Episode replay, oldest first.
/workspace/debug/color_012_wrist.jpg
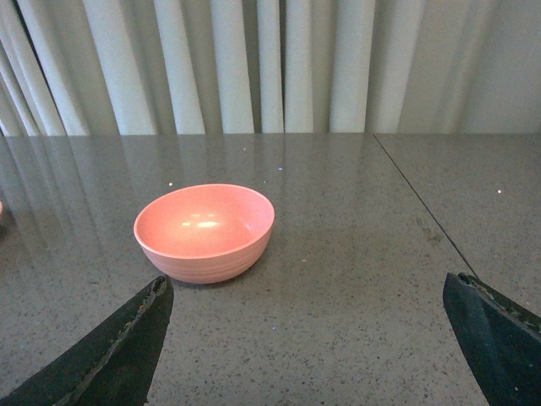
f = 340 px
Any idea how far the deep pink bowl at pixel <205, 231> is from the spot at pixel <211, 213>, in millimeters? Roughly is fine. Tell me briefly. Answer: It comes to 22 millimetres.
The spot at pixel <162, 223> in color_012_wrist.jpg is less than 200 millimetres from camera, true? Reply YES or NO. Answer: NO
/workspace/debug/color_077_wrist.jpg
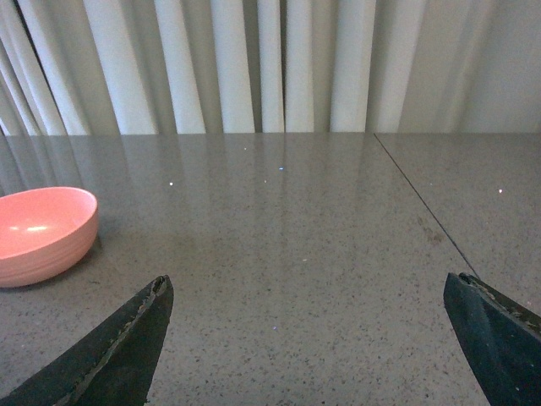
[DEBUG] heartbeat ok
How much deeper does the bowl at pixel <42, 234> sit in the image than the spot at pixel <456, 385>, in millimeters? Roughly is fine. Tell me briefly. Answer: The gap is 144 millimetres.
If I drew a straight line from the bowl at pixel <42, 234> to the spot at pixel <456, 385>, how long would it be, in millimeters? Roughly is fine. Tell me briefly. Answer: approx 419 millimetres
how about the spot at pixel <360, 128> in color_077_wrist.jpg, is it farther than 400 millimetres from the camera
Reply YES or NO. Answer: YES
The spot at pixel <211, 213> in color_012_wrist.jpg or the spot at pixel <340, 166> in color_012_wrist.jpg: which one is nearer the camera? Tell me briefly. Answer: It's the spot at pixel <211, 213> in color_012_wrist.jpg.
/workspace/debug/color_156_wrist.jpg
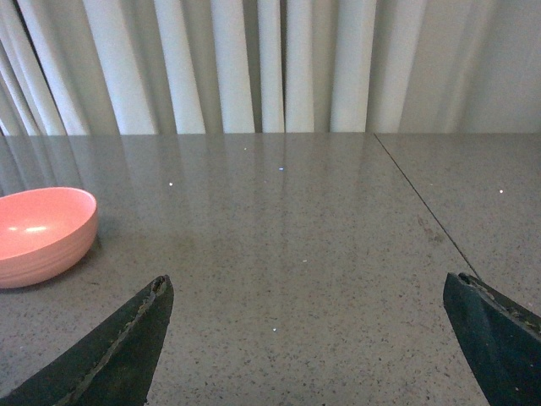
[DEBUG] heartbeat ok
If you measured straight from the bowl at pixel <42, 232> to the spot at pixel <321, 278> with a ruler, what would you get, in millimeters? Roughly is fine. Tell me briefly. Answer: That's roughly 311 millimetres.
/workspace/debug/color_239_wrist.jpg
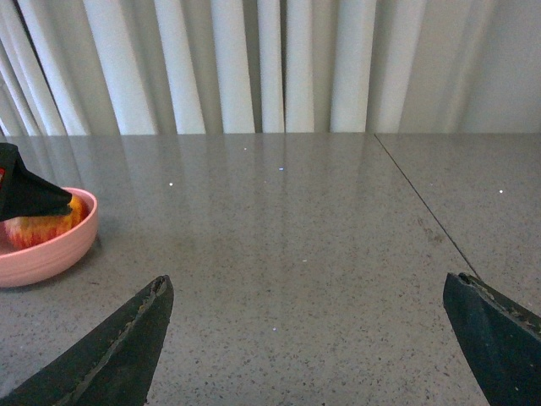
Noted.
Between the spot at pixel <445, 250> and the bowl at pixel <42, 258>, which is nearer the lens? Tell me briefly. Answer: The bowl at pixel <42, 258> is nearer.
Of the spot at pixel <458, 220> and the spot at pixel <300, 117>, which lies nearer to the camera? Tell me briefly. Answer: The spot at pixel <458, 220> is closest.
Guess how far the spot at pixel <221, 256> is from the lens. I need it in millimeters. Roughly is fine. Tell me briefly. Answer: About 358 millimetres.
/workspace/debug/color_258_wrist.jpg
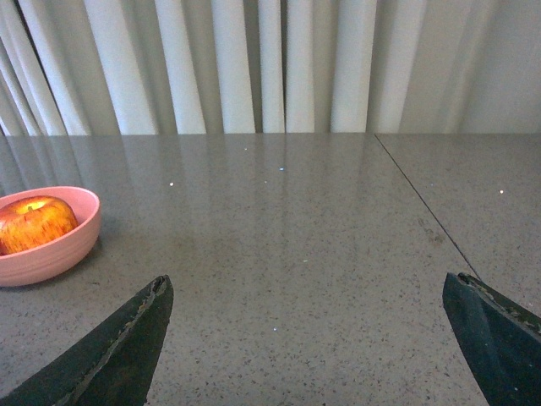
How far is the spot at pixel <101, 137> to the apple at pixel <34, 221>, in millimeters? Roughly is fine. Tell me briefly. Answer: About 434 millimetres apart.
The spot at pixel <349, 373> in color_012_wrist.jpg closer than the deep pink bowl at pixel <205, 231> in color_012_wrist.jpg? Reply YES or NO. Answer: YES
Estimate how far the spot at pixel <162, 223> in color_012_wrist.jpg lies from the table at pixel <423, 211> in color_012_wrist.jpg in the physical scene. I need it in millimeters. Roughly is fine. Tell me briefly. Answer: About 321 millimetres, straight-line.
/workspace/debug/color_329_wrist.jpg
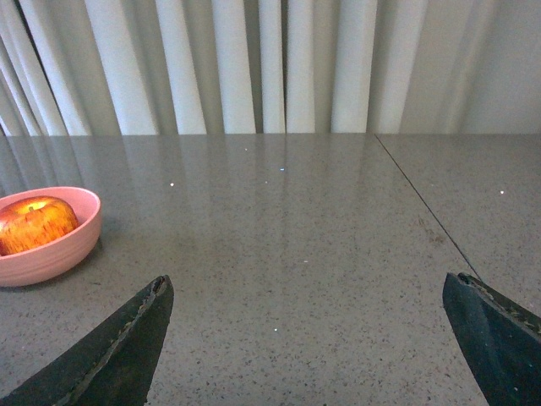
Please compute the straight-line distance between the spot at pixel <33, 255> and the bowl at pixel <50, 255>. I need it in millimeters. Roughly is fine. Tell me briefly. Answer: roughly 14 millimetres
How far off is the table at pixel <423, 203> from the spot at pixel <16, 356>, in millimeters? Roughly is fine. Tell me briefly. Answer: About 457 millimetres apart.
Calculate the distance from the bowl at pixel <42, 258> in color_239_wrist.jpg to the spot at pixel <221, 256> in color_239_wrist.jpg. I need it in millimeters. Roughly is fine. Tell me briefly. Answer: My estimate is 160 millimetres.
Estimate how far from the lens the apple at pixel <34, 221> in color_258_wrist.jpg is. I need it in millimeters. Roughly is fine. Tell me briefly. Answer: Somewhere near 311 millimetres.
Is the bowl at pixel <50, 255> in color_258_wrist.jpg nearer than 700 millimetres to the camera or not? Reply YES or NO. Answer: YES
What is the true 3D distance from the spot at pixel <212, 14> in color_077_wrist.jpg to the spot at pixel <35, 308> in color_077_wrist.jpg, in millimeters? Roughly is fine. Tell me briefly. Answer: approx 543 millimetres
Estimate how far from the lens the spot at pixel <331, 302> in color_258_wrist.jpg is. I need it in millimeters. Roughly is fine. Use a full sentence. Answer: The spot at pixel <331, 302> in color_258_wrist.jpg sits about 298 millimetres away.
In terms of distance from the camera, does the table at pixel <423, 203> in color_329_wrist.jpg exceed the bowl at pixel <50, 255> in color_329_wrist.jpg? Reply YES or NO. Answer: YES
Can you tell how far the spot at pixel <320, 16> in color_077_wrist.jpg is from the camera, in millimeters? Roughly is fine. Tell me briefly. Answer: Its depth is about 610 millimetres.
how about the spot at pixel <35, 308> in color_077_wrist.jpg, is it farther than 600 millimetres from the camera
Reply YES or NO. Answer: NO
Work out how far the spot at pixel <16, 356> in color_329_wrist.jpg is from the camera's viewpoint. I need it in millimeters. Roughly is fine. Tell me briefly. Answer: I'd say 256 millimetres.
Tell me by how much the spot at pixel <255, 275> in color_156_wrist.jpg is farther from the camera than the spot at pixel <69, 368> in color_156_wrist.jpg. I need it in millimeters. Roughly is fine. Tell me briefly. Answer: Close to 268 millimetres.
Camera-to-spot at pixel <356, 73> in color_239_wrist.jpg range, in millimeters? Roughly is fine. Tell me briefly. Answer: Roughly 649 millimetres from the viewpoint.
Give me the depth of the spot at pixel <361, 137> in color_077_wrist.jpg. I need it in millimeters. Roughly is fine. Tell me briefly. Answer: Its depth is about 678 millimetres.
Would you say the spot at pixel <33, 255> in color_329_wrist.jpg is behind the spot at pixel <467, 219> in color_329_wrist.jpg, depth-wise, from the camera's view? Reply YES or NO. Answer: NO
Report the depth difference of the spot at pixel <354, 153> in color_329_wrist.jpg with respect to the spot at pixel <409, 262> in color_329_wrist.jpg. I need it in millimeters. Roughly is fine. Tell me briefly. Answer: Around 263 millimetres deeper.
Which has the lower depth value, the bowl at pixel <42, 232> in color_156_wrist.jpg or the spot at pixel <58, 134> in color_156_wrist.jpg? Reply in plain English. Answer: The bowl at pixel <42, 232> in color_156_wrist.jpg, by the look of it.
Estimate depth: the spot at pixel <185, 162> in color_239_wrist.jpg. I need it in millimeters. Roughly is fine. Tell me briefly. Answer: It's about 583 millimetres away.
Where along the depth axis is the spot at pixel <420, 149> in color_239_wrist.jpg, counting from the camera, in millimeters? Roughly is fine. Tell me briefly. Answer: Around 622 millimetres.
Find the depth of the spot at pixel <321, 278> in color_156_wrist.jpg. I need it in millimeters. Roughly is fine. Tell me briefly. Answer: It's about 326 millimetres away.
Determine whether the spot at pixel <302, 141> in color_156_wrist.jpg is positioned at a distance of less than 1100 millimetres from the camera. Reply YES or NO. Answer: YES
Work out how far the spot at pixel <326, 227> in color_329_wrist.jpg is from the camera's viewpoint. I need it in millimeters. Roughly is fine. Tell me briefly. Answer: It's 402 millimetres away.
